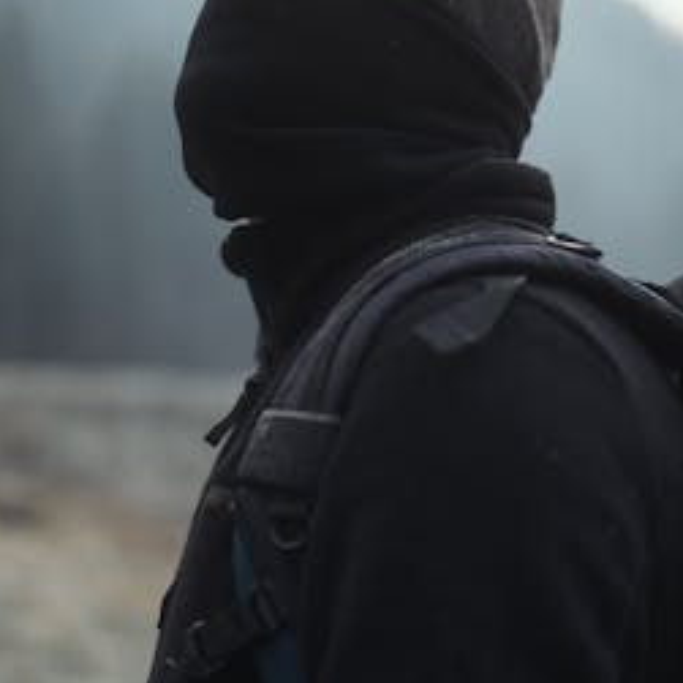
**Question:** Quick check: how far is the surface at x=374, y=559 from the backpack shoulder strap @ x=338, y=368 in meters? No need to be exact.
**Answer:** 0.10 m.

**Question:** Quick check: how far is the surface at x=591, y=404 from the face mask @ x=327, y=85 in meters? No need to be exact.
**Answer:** 0.26 m.

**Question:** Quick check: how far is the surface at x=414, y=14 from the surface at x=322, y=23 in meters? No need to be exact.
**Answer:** 0.05 m.

